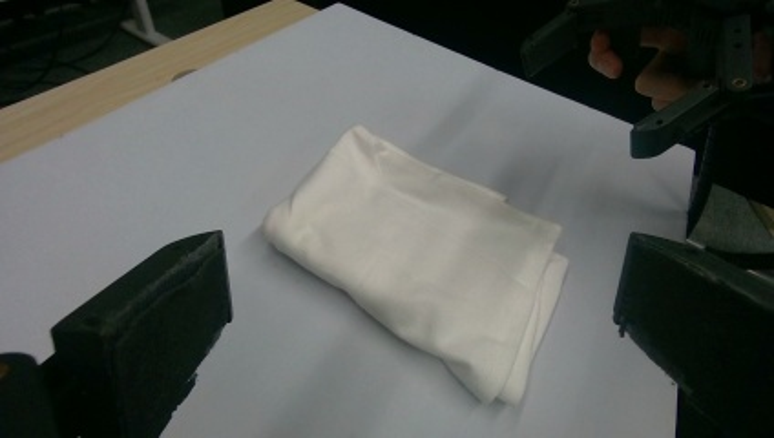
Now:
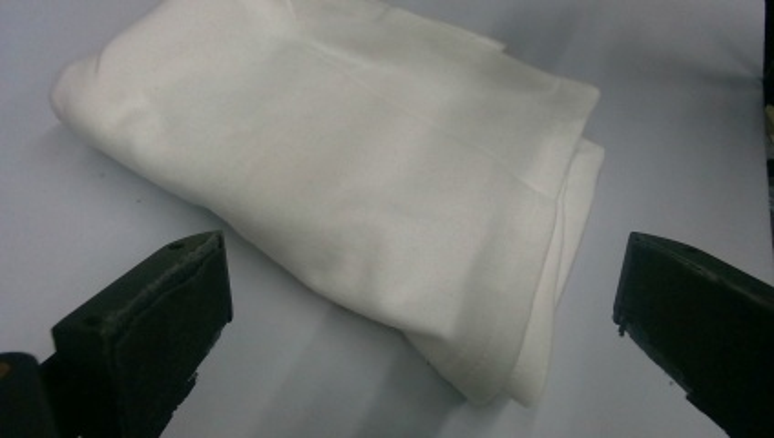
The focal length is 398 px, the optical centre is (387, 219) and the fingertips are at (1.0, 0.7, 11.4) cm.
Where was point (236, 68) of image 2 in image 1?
[354, 208]
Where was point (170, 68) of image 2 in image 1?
[323, 210]
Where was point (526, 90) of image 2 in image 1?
[518, 224]
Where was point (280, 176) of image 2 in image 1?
[383, 273]
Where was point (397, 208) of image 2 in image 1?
[443, 293]
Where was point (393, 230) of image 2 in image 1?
[441, 305]
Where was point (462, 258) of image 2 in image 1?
[479, 322]
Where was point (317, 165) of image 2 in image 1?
[401, 267]
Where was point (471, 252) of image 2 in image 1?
[484, 319]
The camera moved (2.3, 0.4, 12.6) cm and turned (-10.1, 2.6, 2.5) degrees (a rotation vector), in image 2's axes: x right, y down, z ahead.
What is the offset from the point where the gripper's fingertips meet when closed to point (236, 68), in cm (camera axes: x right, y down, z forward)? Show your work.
In image 1: (354, 208)
Lens distortion: small
With the camera's turn undone = (354, 208) rotated by (10.1, -2.6, -2.5) degrees = (333, 138)
Shift in x = 333 − 236 = 97 px
Pixels from centre = 333 − 387 = -54 px
Depth = (focal length × move right − pixels from centre × move ahead) / shift = (398 × 2.3 − (-54) × 12.6) / 97 = (915.4 − (-680.4)) / 97 = 1595.8 / 97 = 16.5 cm
Right of the camera = (x − centre x) × depth / focal length = (236 − 387) × 16.5 / 398 = -6.3 cm
Down from the camera = (y − centre y) × depth / focal length = (68 − 219) × 16.5 / 398 = -6.3 cm
From the fingertips = (right, down, depth) − fingertips = (-6.3, -6.3, 16.5) − (1.0, 0.7, 11.4) = (-7.3, -7.0, 5.1) cm
Between the fingers? no
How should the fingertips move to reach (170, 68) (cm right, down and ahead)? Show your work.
In image 1: (323, 210)
Lens distortion: small
With the camera's turn undone = (323, 210) rotated by (10.1, -2.6, -2.5) degrees = (301, 142)
Shift in x = 301 − 170 = 131 px
Pixels from centre = 301 − 387 = -86 px
Depth = (focal length × move right − pixels from centre × move ahead) / shift = (398 × 2.3 − (-86) × 12.6) / 131 = (915.4 − (-1083.6)) / 131 = 1999 / 131 = 15.3 cm
Right of the camera = (x − centre x) × depth / focal length = (170 − 387) × 15.3 / 398 = -8.3 cm
Down from the camera = (y − centre y) × depth / focal length = (68 − 219) × 15.3 / 398 = -5.8 cm
From the fingertips = (right, down, depth) − fingertips = (-8.3, -5.8, 15.3) − (1.0, 0.7, 11.4) = (-9.3, -6.5, 3.9) cm
Between the fingers? no
